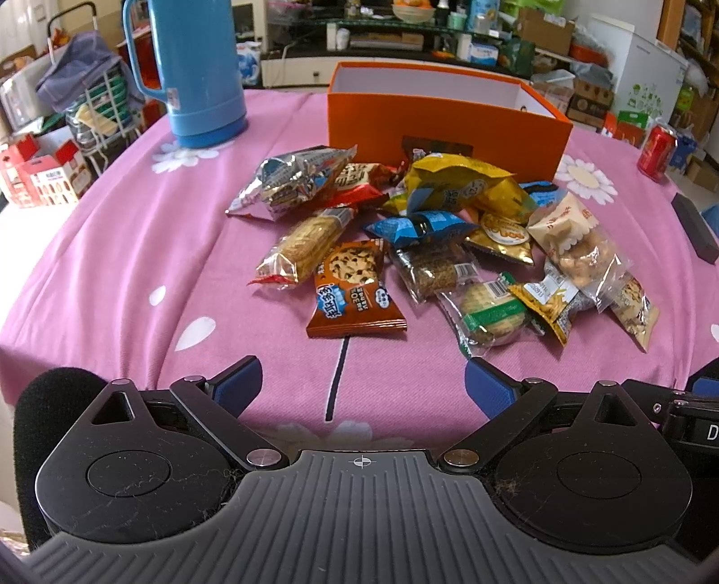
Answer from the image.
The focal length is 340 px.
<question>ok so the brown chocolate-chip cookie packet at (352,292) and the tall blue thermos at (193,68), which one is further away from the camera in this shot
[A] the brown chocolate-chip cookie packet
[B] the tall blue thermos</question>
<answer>B</answer>
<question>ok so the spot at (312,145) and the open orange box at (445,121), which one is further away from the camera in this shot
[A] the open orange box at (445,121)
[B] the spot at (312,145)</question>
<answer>B</answer>
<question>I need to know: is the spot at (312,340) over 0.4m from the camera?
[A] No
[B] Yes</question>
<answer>A</answer>
